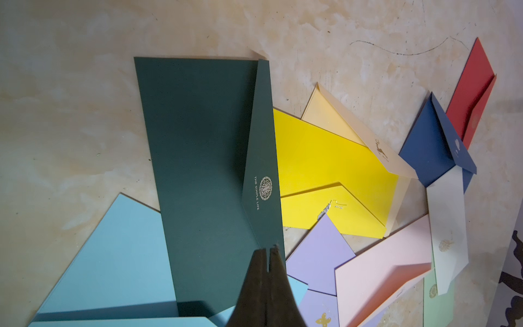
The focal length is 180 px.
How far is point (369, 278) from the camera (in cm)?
27.2
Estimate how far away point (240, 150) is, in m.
0.173
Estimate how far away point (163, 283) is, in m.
0.158
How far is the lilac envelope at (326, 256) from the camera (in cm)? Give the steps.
Real size ≈ 7.0 cm
Edges: (306, 283), (342, 237)
Apparent size = √((342 − 306)² + (283 − 237)²) = 58 px
Distance = focal length × real size ÷ apparent size = 180 × 7.0 ÷ 58 = 21.7 cm
